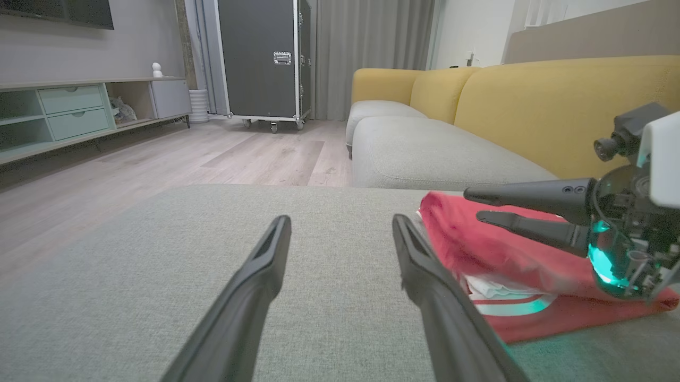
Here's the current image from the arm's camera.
Comparing the point at (303,45) and the point at (513,13), the more distant object is the point at (303,45).
The distance from the camera to the point at (261,114) minus the distance to the point at (401,226) comes out to 8 feet.
From the viewpoint of this photo, the point at (193,24) is 10 feet away.
Comparing the point at (410,321) with the point at (552,175), the nearer to the camera is the point at (410,321).
Straight-line distance, the point at (410,321) to the point at (193,24): 13 feet.
